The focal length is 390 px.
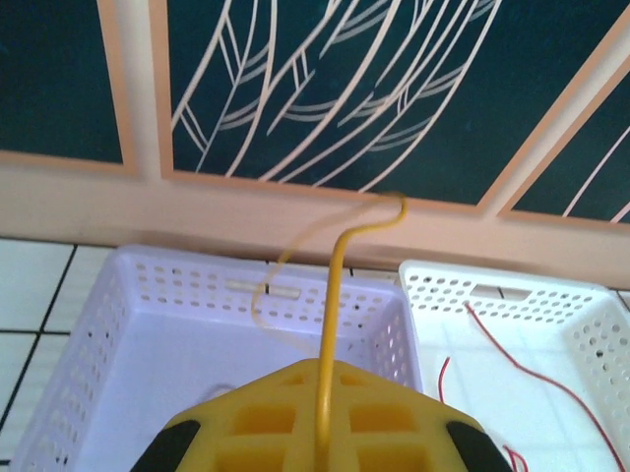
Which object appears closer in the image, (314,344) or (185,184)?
(185,184)

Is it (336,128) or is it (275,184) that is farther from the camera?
(275,184)

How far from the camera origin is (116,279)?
0.318 m

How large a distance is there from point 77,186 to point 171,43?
0.167 m

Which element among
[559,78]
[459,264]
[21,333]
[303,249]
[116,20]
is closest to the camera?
[116,20]

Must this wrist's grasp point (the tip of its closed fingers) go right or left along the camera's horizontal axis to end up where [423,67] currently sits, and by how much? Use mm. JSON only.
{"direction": "right", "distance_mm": 82}

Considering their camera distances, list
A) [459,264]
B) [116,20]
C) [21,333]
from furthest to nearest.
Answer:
1. [459,264]
2. [21,333]
3. [116,20]

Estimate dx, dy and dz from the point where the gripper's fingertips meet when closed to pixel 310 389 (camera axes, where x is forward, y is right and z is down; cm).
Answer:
(-1.9, -0.2, -0.5)

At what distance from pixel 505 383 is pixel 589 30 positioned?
12.91 inches

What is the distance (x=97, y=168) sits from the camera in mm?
336

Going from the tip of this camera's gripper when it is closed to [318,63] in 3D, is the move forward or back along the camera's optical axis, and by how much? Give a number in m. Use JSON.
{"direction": "forward", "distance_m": 0.189}

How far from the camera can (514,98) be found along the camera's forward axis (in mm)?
318

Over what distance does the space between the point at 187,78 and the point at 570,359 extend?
0.493 metres

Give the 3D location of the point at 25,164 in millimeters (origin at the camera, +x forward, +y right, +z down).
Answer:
(326, -244, -62)

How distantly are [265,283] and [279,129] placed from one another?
0.435 ft

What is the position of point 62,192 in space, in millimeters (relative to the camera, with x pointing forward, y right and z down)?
(351, -228, -42)

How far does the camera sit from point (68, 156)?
12.74 inches

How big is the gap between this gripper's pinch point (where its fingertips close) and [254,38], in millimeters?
246

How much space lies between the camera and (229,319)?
0.376 m

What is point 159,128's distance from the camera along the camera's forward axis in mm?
312

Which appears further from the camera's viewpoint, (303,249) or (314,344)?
(303,249)

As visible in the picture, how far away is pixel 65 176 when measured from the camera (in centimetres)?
33.9

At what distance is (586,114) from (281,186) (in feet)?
0.909

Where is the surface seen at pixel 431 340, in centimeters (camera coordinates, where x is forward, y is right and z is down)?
(41.9, 12.8, 11.1)

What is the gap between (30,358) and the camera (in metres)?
0.322

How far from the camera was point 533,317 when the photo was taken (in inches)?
17.48

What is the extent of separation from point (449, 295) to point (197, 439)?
386 millimetres
